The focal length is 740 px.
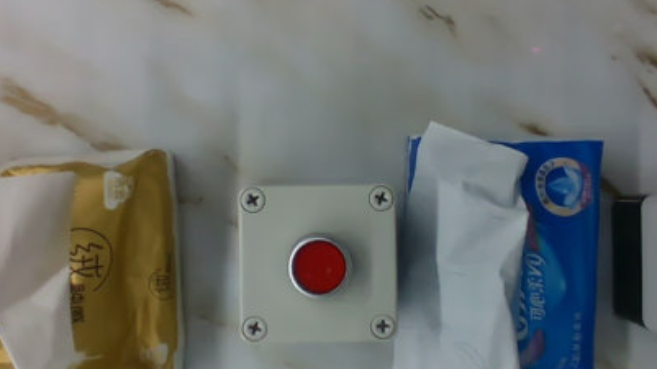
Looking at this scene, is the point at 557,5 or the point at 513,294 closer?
the point at 513,294

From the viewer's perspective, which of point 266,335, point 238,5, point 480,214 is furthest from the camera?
point 238,5

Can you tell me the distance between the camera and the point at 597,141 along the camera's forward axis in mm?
390

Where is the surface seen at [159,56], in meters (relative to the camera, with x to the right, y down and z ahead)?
(-0.097, -0.073, 0.421)

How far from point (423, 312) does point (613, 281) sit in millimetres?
124

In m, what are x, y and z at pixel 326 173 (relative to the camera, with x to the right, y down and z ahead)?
(-0.001, -0.007, 0.426)

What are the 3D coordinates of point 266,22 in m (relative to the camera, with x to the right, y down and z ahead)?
(-0.036, -0.093, 0.425)

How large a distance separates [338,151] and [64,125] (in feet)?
0.52

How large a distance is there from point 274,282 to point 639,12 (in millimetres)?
268

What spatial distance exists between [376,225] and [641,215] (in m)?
0.15

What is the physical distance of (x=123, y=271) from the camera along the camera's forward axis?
0.37 m

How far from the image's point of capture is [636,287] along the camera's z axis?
40.2 centimetres

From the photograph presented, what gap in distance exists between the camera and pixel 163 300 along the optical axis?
38.5 cm

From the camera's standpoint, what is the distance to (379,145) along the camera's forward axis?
1.403 ft

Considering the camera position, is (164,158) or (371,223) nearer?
(371,223)

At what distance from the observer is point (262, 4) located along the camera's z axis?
16.71 inches

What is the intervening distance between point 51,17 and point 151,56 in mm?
61

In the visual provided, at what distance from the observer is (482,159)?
0.37 metres

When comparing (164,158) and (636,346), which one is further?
(636,346)

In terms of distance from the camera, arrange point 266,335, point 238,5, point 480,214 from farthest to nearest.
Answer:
point 238,5 → point 480,214 → point 266,335

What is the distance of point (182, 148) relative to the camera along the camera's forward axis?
0.42m

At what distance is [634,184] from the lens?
43.6 centimetres

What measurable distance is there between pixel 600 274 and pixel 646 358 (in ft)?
0.18
